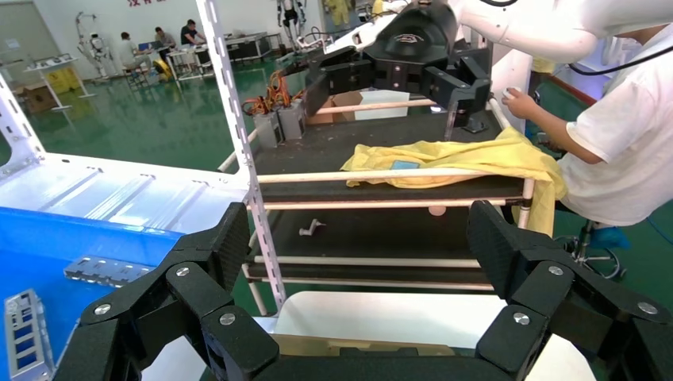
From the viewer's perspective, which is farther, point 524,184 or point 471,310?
point 524,184

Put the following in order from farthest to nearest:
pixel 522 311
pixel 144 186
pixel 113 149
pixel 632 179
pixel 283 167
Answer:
1. pixel 113 149
2. pixel 283 167
3. pixel 632 179
4. pixel 144 186
5. pixel 522 311

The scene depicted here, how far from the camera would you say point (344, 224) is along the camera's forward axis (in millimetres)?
1648

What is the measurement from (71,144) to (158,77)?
223.1 cm

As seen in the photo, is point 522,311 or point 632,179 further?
point 632,179

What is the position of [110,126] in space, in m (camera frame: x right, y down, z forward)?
(-2.847, -0.857, 4.302)

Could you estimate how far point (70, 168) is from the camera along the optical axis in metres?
0.708

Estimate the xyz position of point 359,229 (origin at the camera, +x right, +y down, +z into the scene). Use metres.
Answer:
(0.105, 0.164, 1.615)

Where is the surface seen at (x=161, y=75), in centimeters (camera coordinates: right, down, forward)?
(-286.2, -195.0, 558.2)

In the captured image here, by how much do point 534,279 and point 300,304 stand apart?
28.84 inches

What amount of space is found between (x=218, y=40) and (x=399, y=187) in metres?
0.817

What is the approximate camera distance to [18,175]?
2.249 feet

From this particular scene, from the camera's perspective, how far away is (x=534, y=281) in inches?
3.85

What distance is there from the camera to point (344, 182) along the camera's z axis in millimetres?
1276

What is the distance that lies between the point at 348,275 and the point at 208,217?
0.906 m

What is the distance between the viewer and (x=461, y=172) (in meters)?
1.133

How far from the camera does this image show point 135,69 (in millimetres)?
5597

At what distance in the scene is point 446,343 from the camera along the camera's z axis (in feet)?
2.280

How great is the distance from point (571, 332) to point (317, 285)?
146.3 centimetres

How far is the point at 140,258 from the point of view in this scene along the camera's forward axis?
47.0 cm

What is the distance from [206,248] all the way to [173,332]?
2.8 cm

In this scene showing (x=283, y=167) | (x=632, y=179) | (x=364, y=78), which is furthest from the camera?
(x=283, y=167)

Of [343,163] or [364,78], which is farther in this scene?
[343,163]
